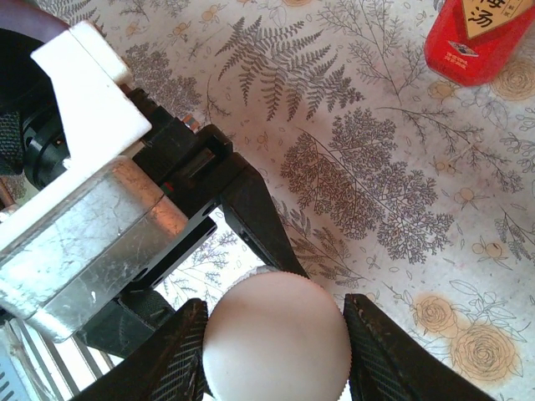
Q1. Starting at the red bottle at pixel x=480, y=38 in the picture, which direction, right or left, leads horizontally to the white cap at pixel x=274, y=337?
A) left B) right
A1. A) left

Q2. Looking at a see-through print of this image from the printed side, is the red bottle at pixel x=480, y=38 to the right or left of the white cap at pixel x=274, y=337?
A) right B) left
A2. A) right

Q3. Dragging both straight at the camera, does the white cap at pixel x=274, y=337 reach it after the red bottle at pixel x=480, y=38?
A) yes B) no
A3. B) no

